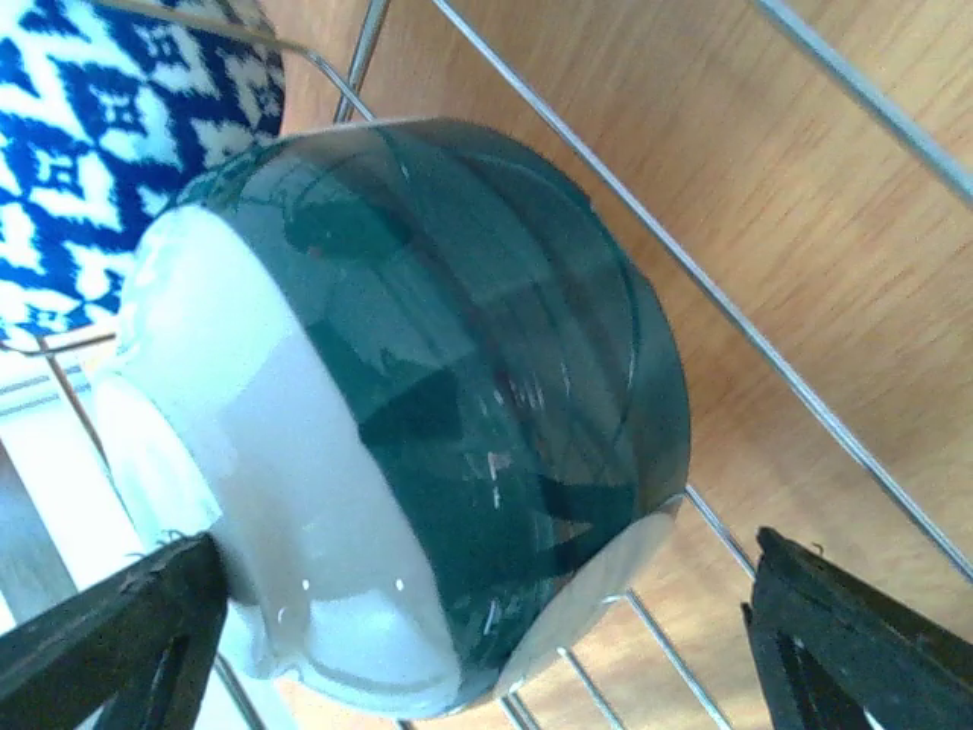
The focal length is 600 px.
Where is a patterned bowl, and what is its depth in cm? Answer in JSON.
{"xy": [397, 373], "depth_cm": 6.8}
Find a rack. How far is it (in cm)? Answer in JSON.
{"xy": [947, 168], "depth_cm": 8.3}
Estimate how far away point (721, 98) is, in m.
0.100
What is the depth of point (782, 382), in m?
0.109
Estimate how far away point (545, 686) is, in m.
0.200
